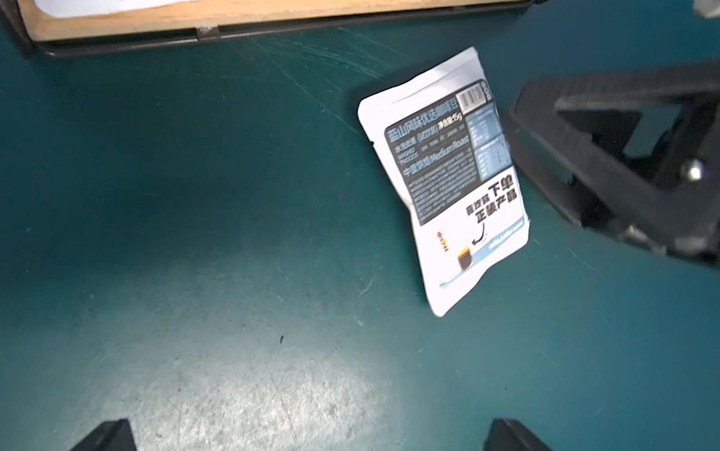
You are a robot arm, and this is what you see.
* **larger camera distance point (x=409, y=104) or point (x=596, y=394):** point (x=596, y=394)
* **camera-to-point (x=373, y=230) distance:** 207mm
* **point (x=338, y=43) range from camera:** 189mm
* **camera range to point (x=117, y=345):** 148mm
* **point (x=125, y=173) / point (x=596, y=394) distance:** 350mm
* **estimated depth of point (x=125, y=173):** 144mm
* **depth reading for point (x=236, y=378):** 175mm
